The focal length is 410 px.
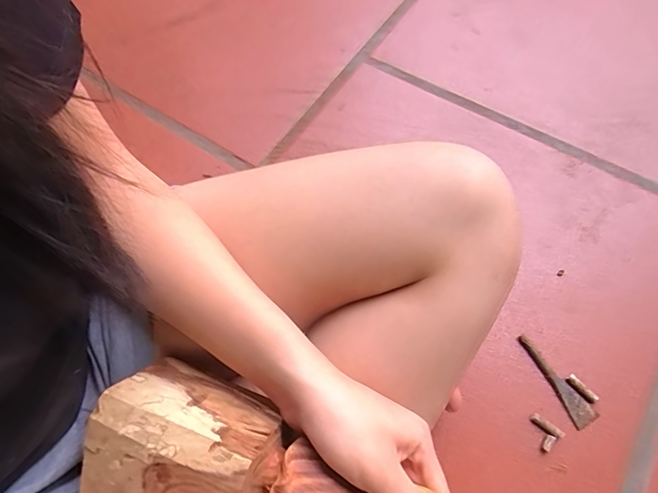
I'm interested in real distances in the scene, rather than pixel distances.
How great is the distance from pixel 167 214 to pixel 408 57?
0.547 metres

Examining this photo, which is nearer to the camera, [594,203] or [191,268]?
[191,268]

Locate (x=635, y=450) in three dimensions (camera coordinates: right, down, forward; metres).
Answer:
(0.299, 0.199, 0.396)

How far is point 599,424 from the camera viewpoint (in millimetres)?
406

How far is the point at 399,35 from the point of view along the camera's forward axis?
67.6 centimetres

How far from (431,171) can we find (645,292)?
0.353 metres

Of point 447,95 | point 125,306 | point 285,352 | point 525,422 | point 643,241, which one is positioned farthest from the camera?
point 447,95

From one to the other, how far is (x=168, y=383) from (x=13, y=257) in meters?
0.131

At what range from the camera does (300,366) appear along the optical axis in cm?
25.0

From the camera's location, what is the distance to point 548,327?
1.463 feet

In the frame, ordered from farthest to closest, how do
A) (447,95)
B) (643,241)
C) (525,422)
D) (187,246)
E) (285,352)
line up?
1. (447,95)
2. (643,241)
3. (525,422)
4. (187,246)
5. (285,352)

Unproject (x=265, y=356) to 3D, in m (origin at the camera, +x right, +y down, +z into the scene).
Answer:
(-0.040, 0.069, 0.254)

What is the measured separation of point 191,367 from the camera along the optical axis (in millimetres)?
312

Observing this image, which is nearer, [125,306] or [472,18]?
[125,306]

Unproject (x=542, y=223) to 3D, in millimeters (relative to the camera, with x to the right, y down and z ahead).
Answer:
(263, -29, 500)

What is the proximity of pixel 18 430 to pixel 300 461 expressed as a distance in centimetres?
18.6

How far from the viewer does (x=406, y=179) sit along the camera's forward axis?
0.288m

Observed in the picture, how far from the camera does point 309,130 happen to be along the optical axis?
567 mm

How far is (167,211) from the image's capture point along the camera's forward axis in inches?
11.49

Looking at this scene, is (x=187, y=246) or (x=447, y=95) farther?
(x=447, y=95)

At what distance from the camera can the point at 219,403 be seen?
0.274 m

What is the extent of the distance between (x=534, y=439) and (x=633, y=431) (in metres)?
0.100

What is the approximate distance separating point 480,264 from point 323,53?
1.630 feet
